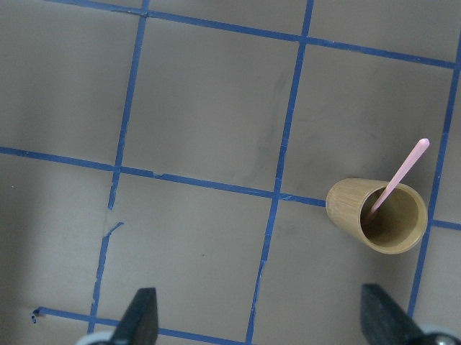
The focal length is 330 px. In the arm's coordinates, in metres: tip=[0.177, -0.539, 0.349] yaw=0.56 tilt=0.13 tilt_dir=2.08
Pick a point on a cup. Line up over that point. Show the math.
Cup: at (397, 226)
Spot straight below the gripper: (241, 217)
Gap right in the image: about 0.197 m
Gap up in the image: about -0.007 m
Image right, in the arm's axes = (cos(yaw), sin(yaw)) = (cos(0.56), sin(0.56)) = (0.847, 0.531)
Image up, in the arm's axes = (-sin(yaw), cos(yaw)) = (-0.531, 0.847)
Move = gap right * image right + gap up * image up = 0.197 * (0.847, 0.531) + (-0.007) * (-0.531, 0.847) = (0.171, 0.099) m
Goal = tip + move = (0.177, -0.539) + (0.171, 0.099) = (0.348, -0.440) m
Distance to move = sqrt(0.171^2 + 0.099^2) = 0.198 m
Lined up already (within 0.02 m)? 0.198 >= 0.02, so no
